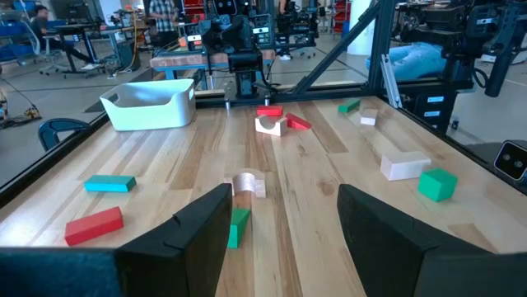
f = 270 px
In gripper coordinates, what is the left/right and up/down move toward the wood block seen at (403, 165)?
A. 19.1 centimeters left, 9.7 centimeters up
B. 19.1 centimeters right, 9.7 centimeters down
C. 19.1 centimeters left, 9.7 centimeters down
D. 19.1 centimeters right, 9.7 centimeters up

B

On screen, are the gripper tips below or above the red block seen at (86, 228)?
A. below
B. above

B

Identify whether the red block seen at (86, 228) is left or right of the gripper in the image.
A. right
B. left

B

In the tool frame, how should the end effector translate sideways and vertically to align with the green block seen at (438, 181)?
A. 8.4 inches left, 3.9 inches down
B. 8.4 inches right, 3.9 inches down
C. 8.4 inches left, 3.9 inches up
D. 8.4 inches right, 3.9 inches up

B

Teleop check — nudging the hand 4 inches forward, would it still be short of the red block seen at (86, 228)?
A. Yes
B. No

A

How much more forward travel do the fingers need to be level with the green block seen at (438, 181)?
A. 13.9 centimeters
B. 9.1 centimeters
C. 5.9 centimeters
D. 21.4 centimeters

D

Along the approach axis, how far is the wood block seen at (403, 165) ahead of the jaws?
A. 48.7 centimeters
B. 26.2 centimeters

B

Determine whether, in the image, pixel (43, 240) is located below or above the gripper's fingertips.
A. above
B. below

B

